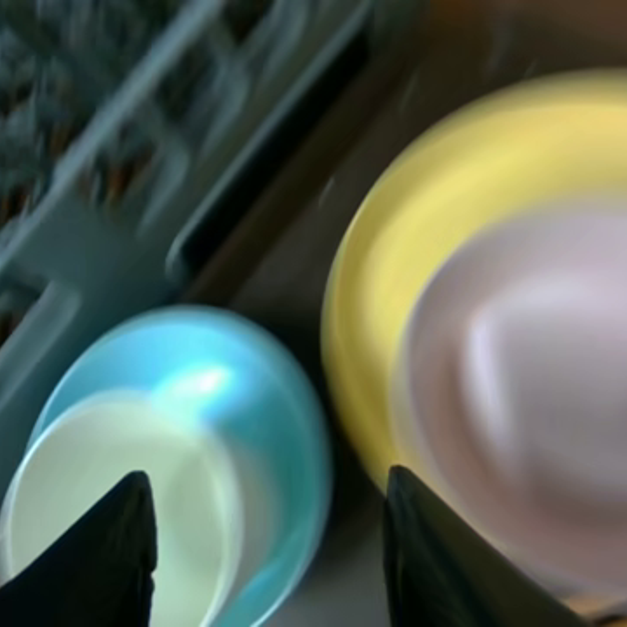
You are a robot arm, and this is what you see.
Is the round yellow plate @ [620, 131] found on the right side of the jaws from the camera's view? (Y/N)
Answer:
Y
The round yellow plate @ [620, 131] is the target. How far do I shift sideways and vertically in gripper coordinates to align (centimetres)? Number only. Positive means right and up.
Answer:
14.3, 4.4
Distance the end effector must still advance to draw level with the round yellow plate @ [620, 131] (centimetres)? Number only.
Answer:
16.1
